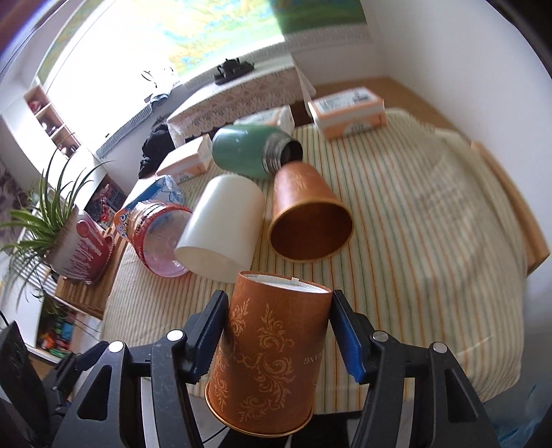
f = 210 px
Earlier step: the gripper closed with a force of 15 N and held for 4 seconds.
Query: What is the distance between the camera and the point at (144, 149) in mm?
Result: 1169 millimeters
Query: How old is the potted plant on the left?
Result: Can't tell from the photo.
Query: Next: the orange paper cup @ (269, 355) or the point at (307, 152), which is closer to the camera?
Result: the orange paper cup @ (269, 355)
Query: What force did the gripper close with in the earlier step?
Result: 15 N
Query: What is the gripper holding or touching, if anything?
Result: It is holding an orange-brown cup with a floral pattern.
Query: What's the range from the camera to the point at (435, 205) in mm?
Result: 181 millimeters
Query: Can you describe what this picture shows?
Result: A black robotic gripper is in front of a table with a striped cloth, cups, boxes and a potted plant on it.
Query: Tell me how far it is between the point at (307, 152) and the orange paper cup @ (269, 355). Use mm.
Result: 287 millimeters
